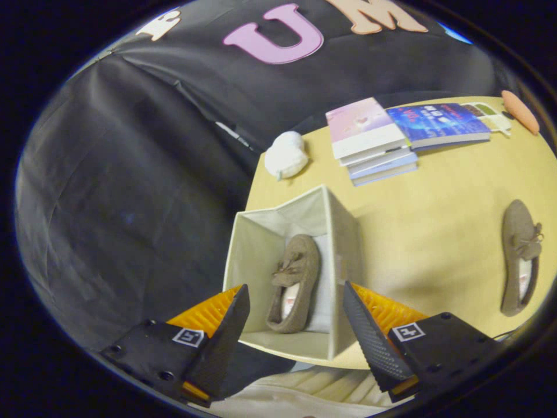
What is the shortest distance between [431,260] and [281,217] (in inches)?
11.62

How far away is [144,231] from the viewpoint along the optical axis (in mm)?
489

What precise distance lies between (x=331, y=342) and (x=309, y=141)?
2.268 ft

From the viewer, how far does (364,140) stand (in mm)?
366

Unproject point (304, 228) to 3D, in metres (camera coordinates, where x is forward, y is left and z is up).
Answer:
(0.384, -0.052, -0.045)

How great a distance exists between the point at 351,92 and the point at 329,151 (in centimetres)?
34.9

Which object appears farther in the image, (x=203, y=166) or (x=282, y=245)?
(x=203, y=166)

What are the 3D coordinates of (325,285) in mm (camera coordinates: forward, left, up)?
(338, -89, -172)

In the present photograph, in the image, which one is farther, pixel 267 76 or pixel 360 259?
pixel 267 76

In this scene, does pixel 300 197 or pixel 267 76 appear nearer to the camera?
pixel 300 197

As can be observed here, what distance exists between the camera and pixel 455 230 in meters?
0.233

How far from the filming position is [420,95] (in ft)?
1.527

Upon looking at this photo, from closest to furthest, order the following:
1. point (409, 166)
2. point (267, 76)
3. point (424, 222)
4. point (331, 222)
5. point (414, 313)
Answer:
point (414, 313) → point (331, 222) → point (424, 222) → point (409, 166) → point (267, 76)

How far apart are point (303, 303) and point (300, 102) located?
806 mm

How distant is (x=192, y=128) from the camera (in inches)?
27.25

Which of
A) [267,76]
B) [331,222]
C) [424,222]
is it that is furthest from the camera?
[267,76]

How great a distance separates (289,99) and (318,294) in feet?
2.608

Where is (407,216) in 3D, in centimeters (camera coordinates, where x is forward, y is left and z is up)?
(31.5, -25.3, -1.4)

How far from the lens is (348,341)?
0.542 feet

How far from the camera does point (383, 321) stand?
0.241 feet

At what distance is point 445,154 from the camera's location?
30.6 cm

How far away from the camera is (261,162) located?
81.8 centimetres

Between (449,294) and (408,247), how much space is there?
0.136m
